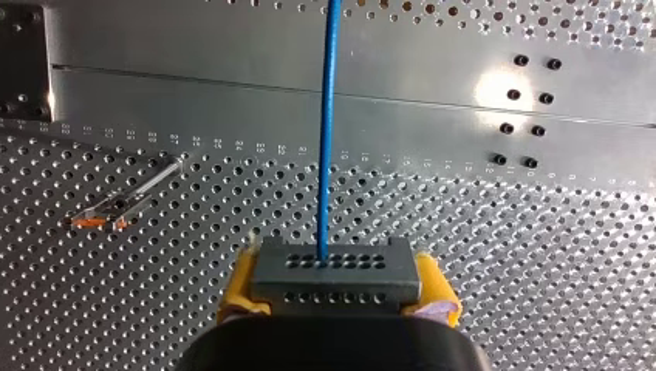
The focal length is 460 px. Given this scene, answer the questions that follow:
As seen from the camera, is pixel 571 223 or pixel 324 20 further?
pixel 571 223

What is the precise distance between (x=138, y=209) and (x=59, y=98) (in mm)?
184

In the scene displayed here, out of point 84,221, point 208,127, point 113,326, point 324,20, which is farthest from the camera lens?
point 113,326

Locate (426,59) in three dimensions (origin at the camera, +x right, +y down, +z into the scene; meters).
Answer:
(0.086, -0.124, 0.416)

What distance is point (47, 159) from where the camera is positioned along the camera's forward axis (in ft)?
1.45

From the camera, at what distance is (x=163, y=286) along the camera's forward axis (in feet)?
1.59

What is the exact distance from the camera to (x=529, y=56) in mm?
417

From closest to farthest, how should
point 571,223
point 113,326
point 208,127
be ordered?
point 208,127 < point 571,223 < point 113,326

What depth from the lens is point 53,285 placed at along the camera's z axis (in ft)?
1.58

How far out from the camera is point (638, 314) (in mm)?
497

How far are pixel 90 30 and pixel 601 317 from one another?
0.57 metres

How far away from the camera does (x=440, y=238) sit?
1.539 feet

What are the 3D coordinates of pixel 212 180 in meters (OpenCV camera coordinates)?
(-0.113, -0.018, 0.449)

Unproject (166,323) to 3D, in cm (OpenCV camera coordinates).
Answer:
(-17.4, 13.3, 49.6)

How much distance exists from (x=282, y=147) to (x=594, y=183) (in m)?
0.30

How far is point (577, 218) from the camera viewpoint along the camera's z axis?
0.46 metres

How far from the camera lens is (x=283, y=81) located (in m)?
0.42

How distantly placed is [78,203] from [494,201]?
0.41m

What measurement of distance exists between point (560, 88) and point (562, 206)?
114 mm

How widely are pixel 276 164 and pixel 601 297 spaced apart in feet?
1.20

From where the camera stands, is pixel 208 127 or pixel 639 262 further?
pixel 639 262

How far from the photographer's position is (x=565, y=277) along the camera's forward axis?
1.592ft

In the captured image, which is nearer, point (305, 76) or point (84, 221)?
point (84, 221)
